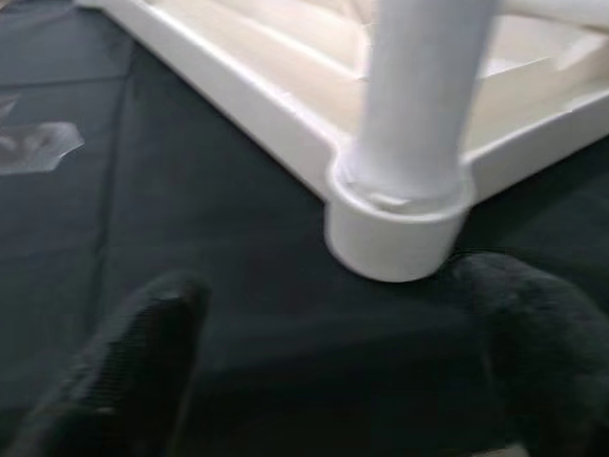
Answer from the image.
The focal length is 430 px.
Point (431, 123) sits 134 millimetres from the camera.
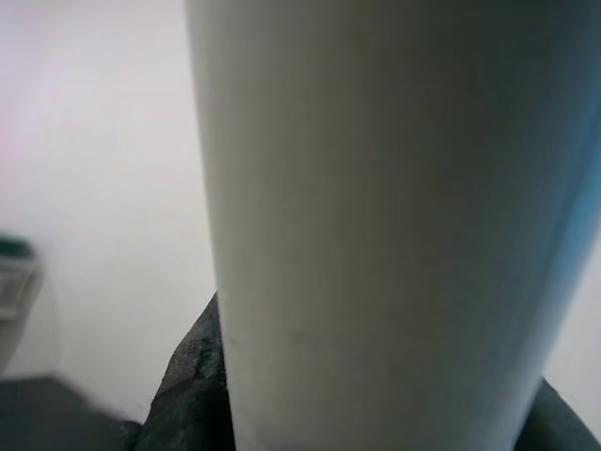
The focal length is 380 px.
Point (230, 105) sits 90 millimetres from the camera.
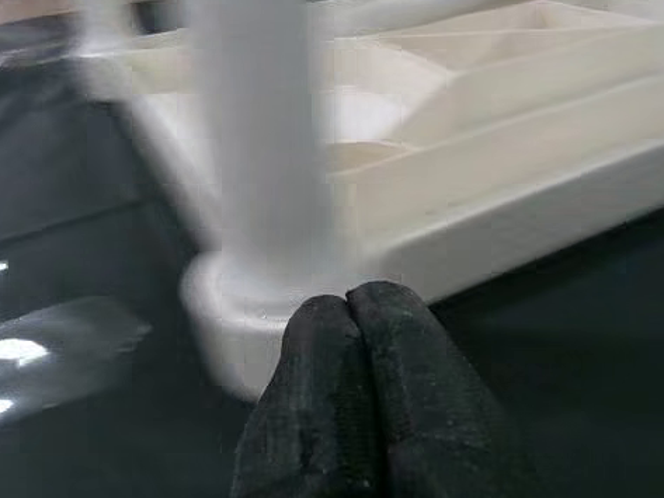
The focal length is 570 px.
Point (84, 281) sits 242 millimetres from the camera.
